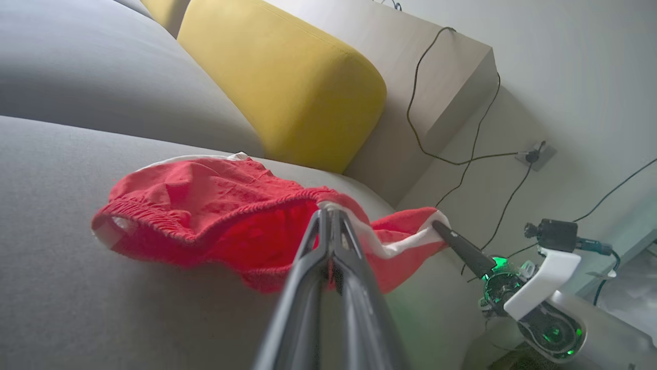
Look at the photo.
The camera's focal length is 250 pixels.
- deeper object, the surface at (598, 182) vs the surface at (356, 192): The surface at (598, 182)
- the surface at (222, 279) distance from lens: 22 centimeters
- which farther the surface at (66, 58) or the surface at (239, 82): The surface at (239, 82)
- true distance the surface at (356, 192) to the surface at (119, 343): 50 centimeters
- the surface at (66, 58) → the surface at (598, 182) length: 134 centimeters
- point-to-point distance the surface at (239, 82)–the surface at (353, 145): 43 centimeters
- the surface at (119, 343) depth from viewpoint: 15 centimeters
- range to the surface at (353, 145): 84 centimeters
